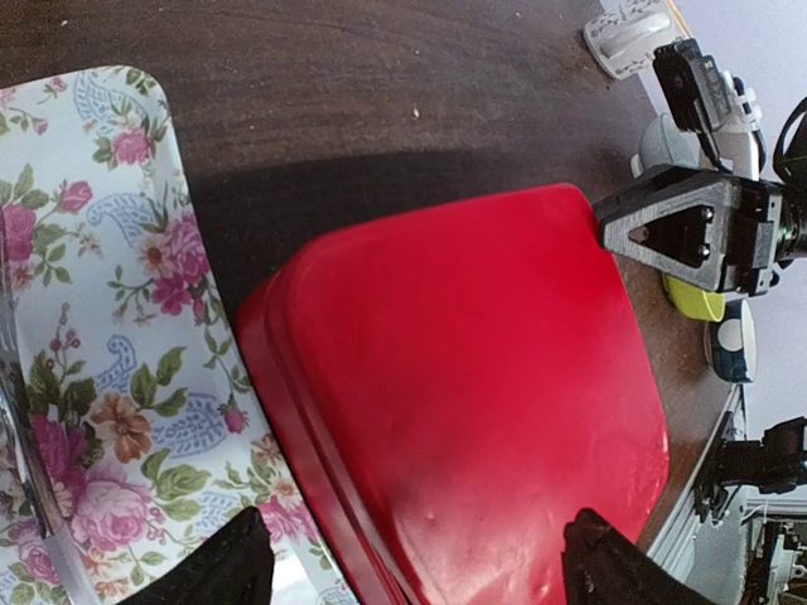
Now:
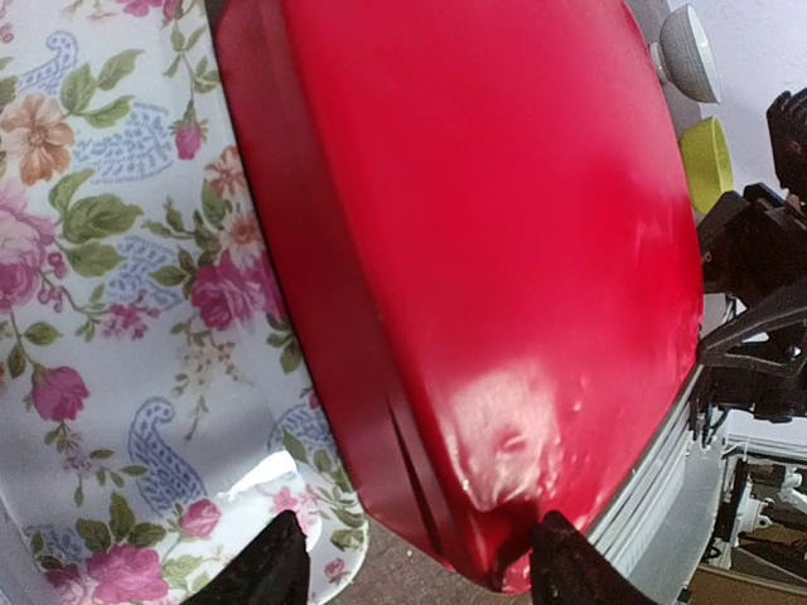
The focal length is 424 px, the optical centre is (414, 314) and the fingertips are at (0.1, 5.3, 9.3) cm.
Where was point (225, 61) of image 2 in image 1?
[251, 366]
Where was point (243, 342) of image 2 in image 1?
[292, 549]
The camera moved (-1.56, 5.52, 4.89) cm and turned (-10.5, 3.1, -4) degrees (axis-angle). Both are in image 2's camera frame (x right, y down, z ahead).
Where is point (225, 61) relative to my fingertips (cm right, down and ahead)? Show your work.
In image 1: (251, 366)
Lens distortion: too large to triangulate
Estimated depth ≈ 8.8 cm
Right of the camera ≈ -4.9 cm
Down from the camera ≈ -6.5 cm
Offset = (right, down, depth) - fingertips = (-4.9, -6.5, 8.8) - (0.1, 5.3, 9.3) = (-5.0, -11.8, -0.5) cm
Between the fingers? no
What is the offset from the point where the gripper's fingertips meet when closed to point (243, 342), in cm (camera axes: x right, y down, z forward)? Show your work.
In image 1: (292, 549)
Lens distortion: too large to triangulate
Estimated depth ≈ 11.4 cm
Right of the camera ≈ -4.9 cm
Down from the camera ≈ 0.8 cm
Offset = (right, down, depth) - fingertips = (-4.9, 0.8, 11.4) - (0.1, 5.3, 9.3) = (-5.0, -4.5, 2.1) cm
Between the fingers? no
